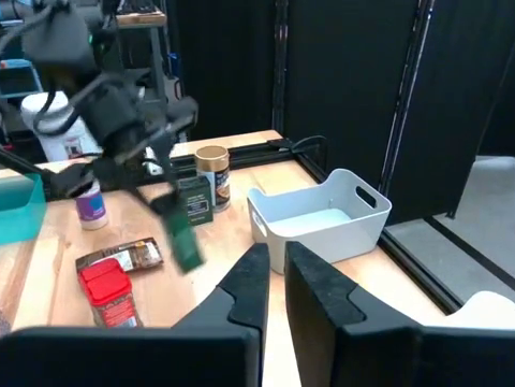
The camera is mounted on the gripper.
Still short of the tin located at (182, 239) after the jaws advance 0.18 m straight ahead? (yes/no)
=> Yes
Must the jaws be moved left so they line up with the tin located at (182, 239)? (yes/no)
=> Yes
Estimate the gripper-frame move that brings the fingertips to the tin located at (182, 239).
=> 0.076 m left, 0.124 m down, 0.246 m forward
